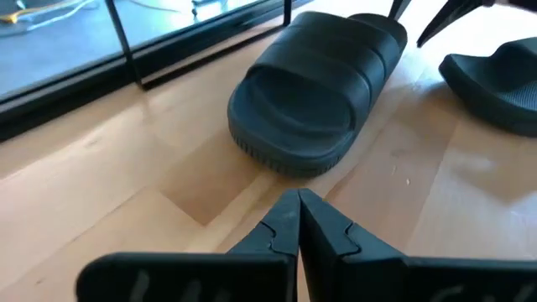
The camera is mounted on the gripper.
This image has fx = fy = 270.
[request] Wider than 4.3 centimetres? I mean the black slide at x=306, y=92. (yes/no)
[reply] yes
[request] What is the depth value of the dark slide at x=492, y=80? No need to be exact. Say it as you would aloud.
[reply] twenty-five centimetres
